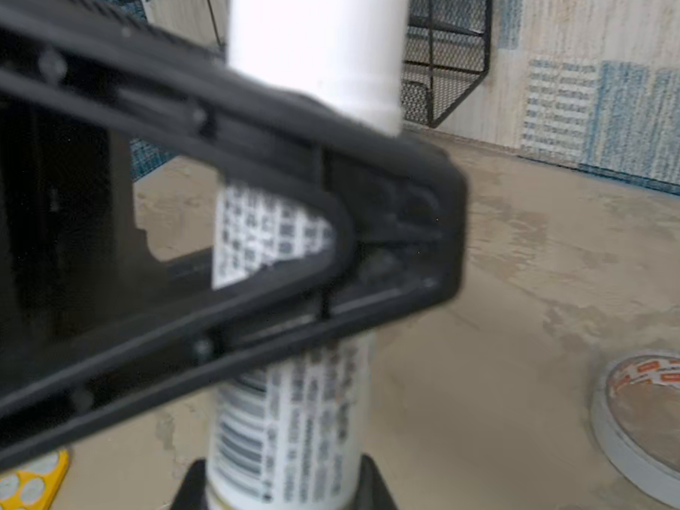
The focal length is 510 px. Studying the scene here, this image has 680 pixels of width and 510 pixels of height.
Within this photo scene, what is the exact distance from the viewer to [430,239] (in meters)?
0.058

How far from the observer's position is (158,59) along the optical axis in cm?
4.9

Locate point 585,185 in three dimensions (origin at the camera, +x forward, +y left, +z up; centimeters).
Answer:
(55.4, -24.8, 7.0)

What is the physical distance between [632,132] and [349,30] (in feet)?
1.915

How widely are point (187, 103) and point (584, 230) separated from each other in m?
0.509

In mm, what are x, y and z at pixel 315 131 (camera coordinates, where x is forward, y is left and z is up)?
(53, 3, 13)

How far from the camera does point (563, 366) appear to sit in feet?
1.303

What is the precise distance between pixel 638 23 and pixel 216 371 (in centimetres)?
57.2

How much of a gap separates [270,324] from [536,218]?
1.648 ft

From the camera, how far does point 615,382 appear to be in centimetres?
36.8

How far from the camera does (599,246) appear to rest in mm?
487

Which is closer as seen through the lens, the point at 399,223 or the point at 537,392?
the point at 399,223

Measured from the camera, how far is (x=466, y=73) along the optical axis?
0.590 metres

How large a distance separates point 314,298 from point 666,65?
56.8 cm

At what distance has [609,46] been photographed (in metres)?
0.522

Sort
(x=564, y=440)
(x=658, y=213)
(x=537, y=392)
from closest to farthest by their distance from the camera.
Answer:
(x=564, y=440) → (x=537, y=392) → (x=658, y=213)

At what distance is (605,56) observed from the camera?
529 mm

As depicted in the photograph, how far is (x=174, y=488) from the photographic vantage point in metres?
0.348

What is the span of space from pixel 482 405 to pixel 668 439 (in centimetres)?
10.8

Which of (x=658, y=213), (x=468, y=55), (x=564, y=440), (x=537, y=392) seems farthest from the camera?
(x=468, y=55)

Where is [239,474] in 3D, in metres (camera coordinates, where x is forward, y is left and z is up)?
(0.075, 0.015, -0.029)

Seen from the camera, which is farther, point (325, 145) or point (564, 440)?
point (564, 440)

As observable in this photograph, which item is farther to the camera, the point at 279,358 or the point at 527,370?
the point at 527,370
